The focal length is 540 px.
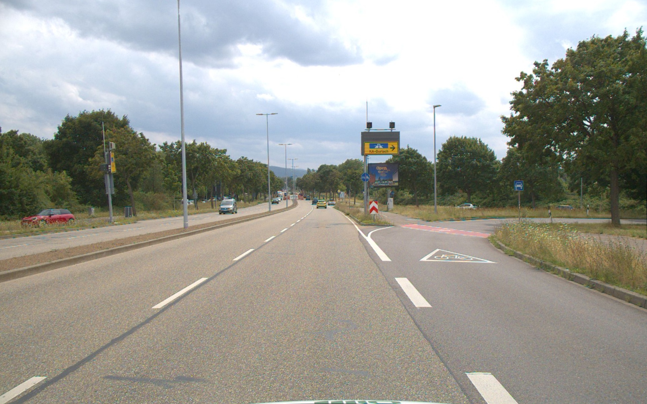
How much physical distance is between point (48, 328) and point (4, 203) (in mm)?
46953

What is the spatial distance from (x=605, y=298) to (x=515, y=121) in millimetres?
35768

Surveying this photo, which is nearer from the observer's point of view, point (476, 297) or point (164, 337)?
point (164, 337)

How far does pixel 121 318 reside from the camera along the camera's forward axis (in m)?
6.90

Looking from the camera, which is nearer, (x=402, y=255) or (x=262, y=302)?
(x=262, y=302)

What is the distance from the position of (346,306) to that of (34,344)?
155 inches

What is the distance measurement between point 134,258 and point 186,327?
317 inches

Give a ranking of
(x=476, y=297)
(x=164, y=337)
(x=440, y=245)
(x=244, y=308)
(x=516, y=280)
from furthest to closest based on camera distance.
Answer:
1. (x=440, y=245)
2. (x=516, y=280)
3. (x=476, y=297)
4. (x=244, y=308)
5. (x=164, y=337)

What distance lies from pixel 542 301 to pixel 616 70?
30.8 metres

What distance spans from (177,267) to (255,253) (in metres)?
3.30

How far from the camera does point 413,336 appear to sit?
20.1 feet

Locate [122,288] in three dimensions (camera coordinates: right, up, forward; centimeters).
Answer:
(-352, -146, 928)

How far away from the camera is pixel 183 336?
6.03m

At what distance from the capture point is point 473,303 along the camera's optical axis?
823cm

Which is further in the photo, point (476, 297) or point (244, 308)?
point (476, 297)

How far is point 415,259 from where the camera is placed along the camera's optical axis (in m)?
14.1

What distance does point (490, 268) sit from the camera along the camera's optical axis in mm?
12433

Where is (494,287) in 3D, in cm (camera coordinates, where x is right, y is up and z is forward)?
(298, -151, 977)

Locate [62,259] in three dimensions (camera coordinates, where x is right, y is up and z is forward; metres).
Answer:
(-6.02, -1.32, 12.29)

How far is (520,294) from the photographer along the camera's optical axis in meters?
8.99

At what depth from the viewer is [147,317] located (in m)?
7.02

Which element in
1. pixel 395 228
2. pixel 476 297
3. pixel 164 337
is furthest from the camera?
pixel 395 228

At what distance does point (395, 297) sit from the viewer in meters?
8.62
